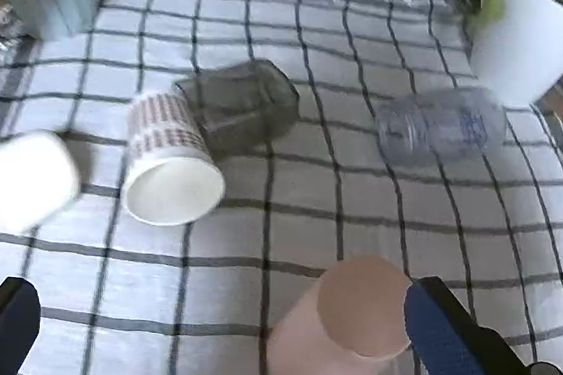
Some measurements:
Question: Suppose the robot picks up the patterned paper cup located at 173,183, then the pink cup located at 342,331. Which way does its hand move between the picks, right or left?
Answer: Right.

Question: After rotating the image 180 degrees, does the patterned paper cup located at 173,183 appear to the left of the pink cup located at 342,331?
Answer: No.

